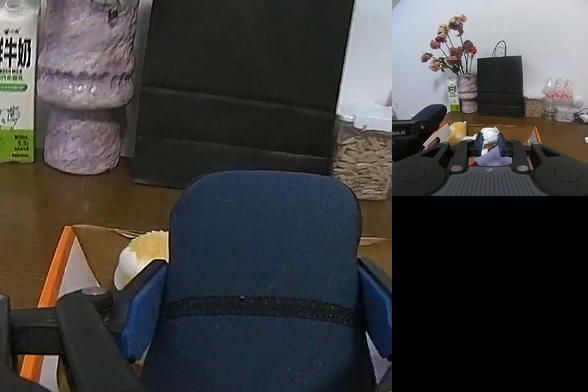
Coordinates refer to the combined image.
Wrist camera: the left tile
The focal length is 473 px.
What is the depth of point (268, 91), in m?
0.60
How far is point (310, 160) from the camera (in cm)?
63.1
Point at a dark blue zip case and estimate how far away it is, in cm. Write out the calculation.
Pixel: (264, 266)
Endpoints: (163, 287), (358, 282)
Size in pixels = sqrt((358 - 163)^2 + (287 - 282)^2) = 195 px
Real size ≈ 5.6 cm
Depth = focal length * real size / size in pixels = 473 * 5.6 / 195 = 13.6 cm
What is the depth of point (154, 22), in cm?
56.0
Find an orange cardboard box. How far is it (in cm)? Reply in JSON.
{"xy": [65, 253], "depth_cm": 30.3}
